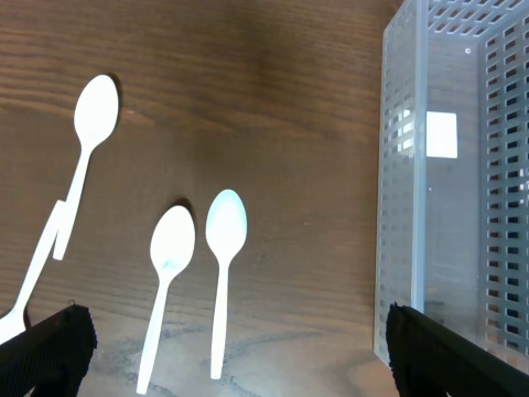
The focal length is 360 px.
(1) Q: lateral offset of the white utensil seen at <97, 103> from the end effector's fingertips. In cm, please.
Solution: Left by 12.5 centimeters.
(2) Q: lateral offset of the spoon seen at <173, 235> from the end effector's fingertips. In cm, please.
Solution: Left by 5.5 centimeters.
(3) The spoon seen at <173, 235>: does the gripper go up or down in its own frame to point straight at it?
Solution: Down.
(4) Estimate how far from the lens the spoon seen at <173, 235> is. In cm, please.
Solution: 31.7 centimeters.
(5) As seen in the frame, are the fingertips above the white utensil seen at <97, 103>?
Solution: No.
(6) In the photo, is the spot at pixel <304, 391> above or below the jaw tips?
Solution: Below.
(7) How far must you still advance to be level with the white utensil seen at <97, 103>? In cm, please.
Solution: 25.7 centimeters.
